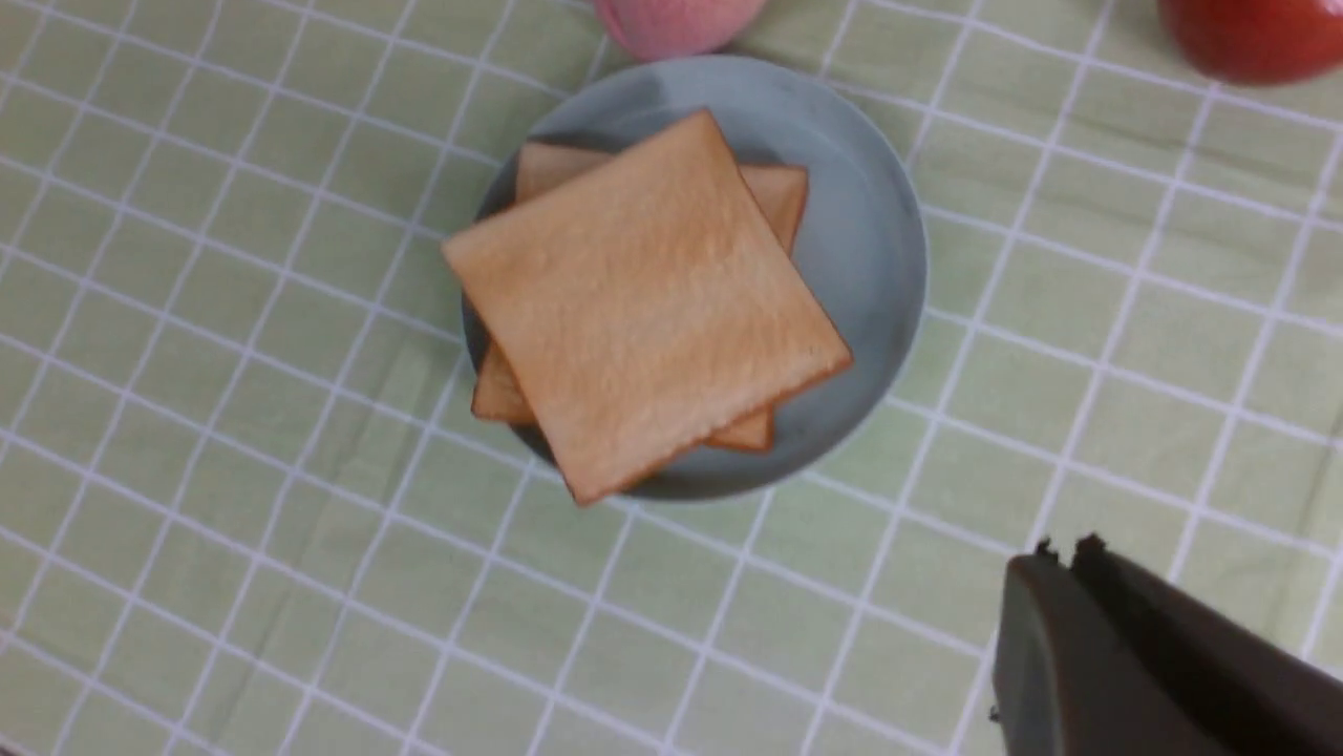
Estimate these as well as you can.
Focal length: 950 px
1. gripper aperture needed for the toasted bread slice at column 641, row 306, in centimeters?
10.8
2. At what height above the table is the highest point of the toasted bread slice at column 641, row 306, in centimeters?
4.8
